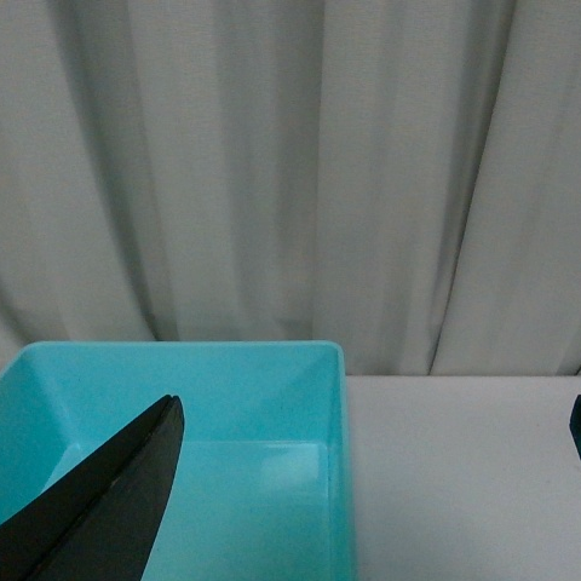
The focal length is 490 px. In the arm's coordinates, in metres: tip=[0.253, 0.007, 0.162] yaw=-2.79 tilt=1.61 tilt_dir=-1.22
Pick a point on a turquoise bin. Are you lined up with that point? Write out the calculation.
Turquoise bin: at (258, 511)
Going straight down, the gripper lands: below the picture
Error right in the picture ≈ -0.056 m
Error up in the picture ≈ 0.171 m
Picture right, in the arm's axes = (cos(yaw), sin(yaw)) = (cos(-2.79), sin(-2.79)) = (-0.939, -0.344)
Picture up, in the arm's axes = (-sin(yaw), cos(yaw)) = (0.344, -0.939)
Move = error right · picture right + error up · picture up = -0.056 · (-0.939, -0.344) + 0.171 · (0.344, -0.939) = (0.111, -0.141) m
Goal = tip + move = (0.253, 0.007) + (0.111, -0.141) = (0.364, -0.134) m
Distance to move = √(0.111² + (-0.141)²) = 0.179 m
Lined up (within 0.02 m)? 0.179 ≥ 0.02, so no
